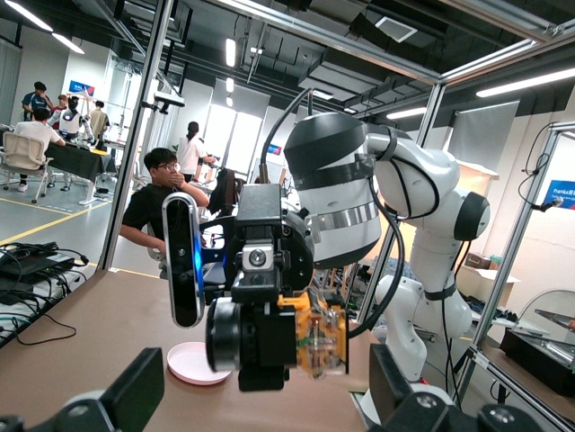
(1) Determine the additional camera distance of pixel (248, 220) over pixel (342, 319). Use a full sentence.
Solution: Taking pixel (342, 319) as the reference, pixel (248, 220) is farther away by 5.3 cm.
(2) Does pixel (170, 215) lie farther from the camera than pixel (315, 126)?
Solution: No
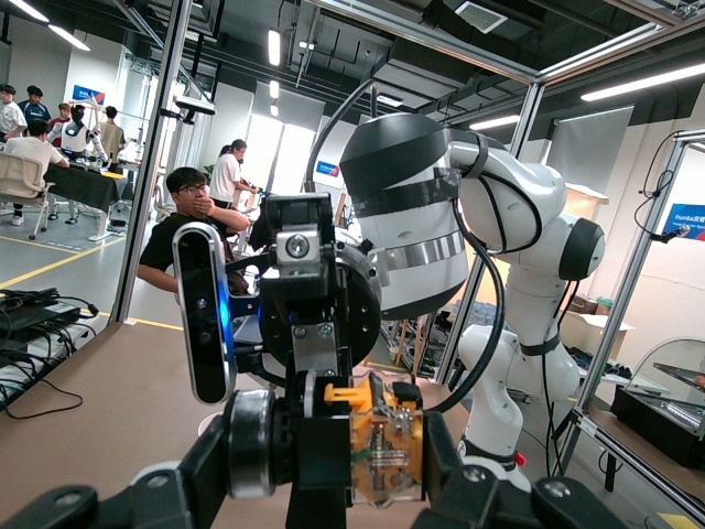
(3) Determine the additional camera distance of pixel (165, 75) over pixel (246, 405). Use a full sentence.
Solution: Taking pixel (246, 405) as the reference, pixel (165, 75) is farther away by 113.2 cm.
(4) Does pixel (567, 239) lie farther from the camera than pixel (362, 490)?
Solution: Yes
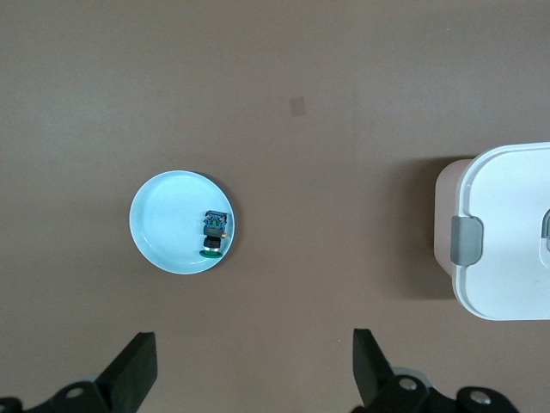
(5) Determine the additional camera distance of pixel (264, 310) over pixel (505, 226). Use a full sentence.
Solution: Taking pixel (505, 226) as the reference, pixel (264, 310) is farther away by 20.1 cm.
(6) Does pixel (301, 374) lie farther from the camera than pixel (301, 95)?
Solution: Yes
